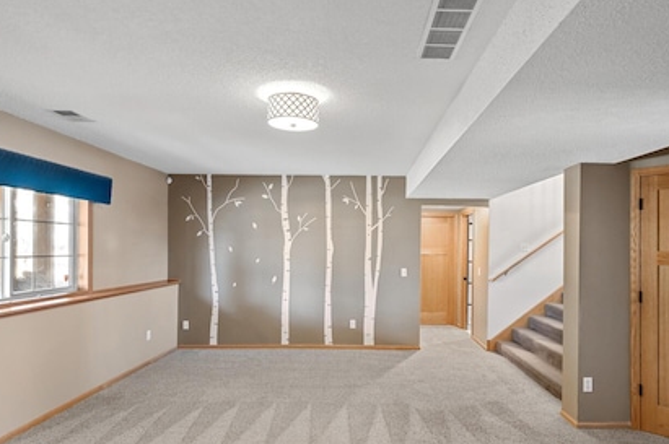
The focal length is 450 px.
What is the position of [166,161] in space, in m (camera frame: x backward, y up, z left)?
(-5.42, 0.68, 1.91)

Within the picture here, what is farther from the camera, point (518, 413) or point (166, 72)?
point (518, 413)

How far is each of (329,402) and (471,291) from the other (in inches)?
157

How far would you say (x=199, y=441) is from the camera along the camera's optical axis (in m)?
3.19

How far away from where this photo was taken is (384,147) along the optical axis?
4.29 metres

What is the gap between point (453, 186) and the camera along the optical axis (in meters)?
4.89

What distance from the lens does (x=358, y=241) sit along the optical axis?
20.4 ft

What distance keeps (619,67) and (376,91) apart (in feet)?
4.55

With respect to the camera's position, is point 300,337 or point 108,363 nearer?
point 108,363

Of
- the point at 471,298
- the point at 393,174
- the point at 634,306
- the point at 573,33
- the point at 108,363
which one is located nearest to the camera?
the point at 573,33

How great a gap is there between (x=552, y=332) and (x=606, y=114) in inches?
142

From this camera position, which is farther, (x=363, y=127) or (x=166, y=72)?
(x=363, y=127)

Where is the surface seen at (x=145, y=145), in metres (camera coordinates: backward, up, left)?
(-4.55, 0.72, 1.80)

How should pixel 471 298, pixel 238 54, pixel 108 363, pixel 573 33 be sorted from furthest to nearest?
1. pixel 471 298
2. pixel 108 363
3. pixel 238 54
4. pixel 573 33

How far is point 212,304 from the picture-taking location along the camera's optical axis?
6242mm

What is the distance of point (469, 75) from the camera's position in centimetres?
242

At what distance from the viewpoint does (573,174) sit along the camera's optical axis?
360cm

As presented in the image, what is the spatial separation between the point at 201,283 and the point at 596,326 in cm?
483

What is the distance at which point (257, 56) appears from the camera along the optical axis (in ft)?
7.64

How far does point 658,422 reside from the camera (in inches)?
125

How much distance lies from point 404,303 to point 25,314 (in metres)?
4.21

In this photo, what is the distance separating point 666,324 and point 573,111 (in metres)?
2.13

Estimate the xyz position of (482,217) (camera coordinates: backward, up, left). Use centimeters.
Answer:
(-642, 6, -217)
